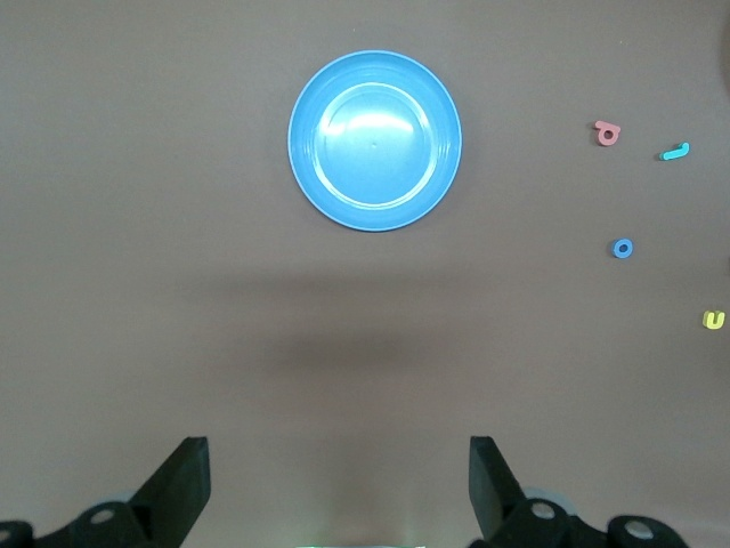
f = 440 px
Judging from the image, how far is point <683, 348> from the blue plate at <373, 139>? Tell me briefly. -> The direct distance between point <683, 348> and the blue plate at <373, 139> works out to 0.505m.
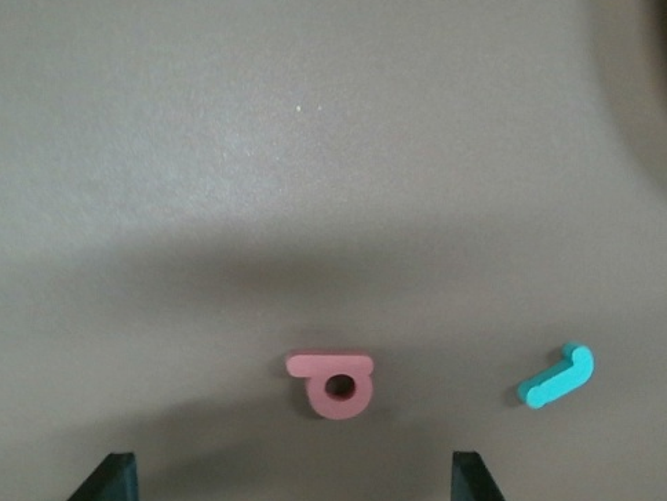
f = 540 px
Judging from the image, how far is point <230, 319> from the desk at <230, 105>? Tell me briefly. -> The direct distance between point <230, 319> and the desk at <230, 105> works out to 0.078m.
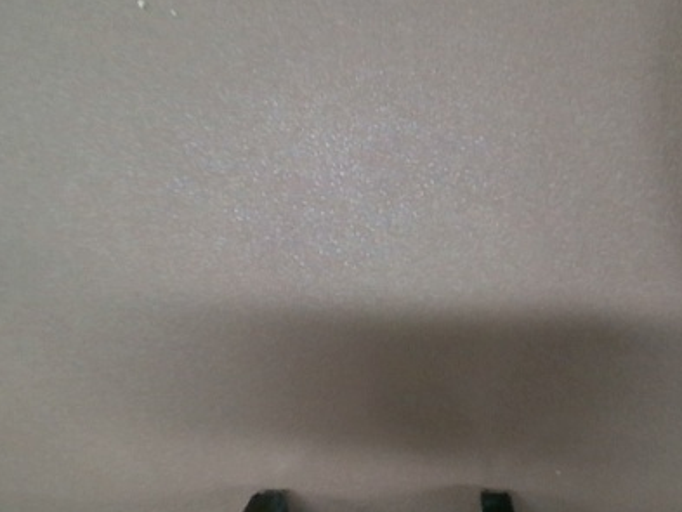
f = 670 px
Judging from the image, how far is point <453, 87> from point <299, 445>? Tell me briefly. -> The direct distance between point <453, 87> and point <299, 445> works out to 0.091m.
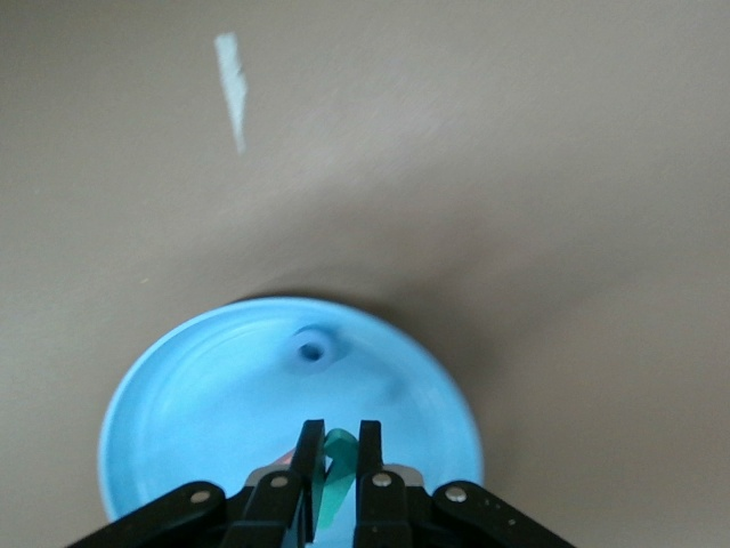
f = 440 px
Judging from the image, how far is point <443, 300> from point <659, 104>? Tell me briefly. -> The direct distance between point <443, 300> and point <659, 104> works out to 0.144m.
